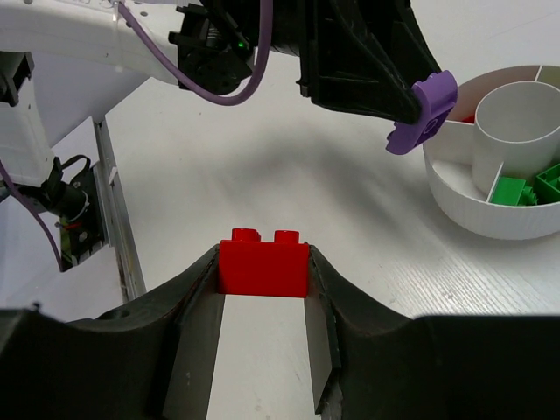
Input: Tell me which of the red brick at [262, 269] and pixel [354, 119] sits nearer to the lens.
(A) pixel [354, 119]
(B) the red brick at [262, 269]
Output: (B) the red brick at [262, 269]
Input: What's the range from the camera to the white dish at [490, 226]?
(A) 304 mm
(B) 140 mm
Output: (A) 304 mm
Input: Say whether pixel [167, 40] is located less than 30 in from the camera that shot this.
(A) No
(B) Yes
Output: (B) Yes
